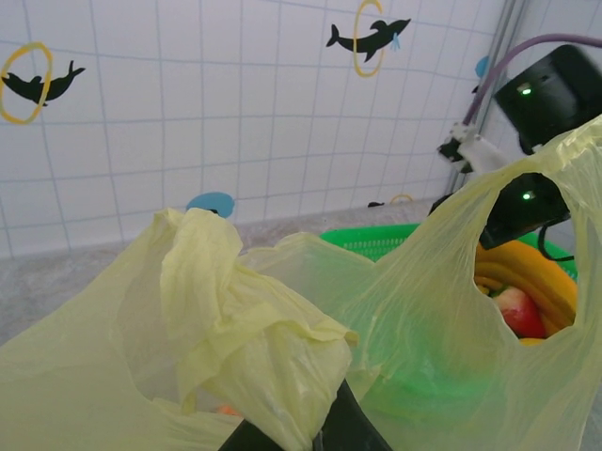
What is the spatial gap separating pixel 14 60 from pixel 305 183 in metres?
0.486

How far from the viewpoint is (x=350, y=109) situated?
2.351 feet

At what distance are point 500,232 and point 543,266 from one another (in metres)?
0.176

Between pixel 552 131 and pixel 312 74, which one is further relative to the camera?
pixel 312 74

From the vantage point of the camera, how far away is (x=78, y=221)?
58.0cm

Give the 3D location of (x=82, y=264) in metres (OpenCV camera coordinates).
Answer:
(-0.319, 0.054, 0.536)

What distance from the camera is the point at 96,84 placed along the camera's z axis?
505 millimetres

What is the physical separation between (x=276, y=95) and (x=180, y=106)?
163mm

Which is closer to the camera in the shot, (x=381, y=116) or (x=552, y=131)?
(x=552, y=131)

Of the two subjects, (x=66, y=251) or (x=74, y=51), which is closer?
(x=74, y=51)

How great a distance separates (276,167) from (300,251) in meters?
0.454

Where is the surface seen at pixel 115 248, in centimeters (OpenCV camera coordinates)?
(-29.3, 3.3, 58.1)

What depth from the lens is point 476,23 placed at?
0.757 meters

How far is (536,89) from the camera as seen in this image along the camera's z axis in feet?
0.957

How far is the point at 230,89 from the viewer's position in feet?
1.949

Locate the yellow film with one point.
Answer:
[273,348]

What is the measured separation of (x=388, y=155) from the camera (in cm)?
81.9

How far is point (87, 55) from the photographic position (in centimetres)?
48.5
